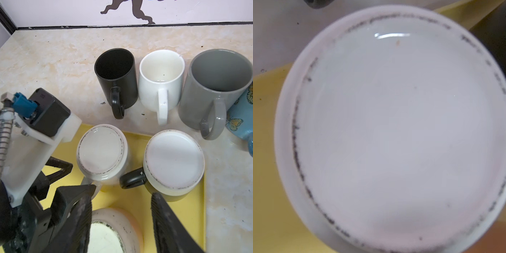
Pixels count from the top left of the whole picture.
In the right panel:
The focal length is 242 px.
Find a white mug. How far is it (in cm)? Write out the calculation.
Location: (396, 128)
Opposite edges: (305, 46), (487, 229)
Size in pixels = √((487 - 305)² + (229 - 46)²) = 258 px
True size ≈ 7.9 cm
Distance from the camera = focal length · true size / size in pixels = 242 · 7.9 / 258 = 7.4 cm
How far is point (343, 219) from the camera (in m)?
0.07
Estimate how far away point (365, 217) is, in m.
0.07
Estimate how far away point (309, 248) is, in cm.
14.5
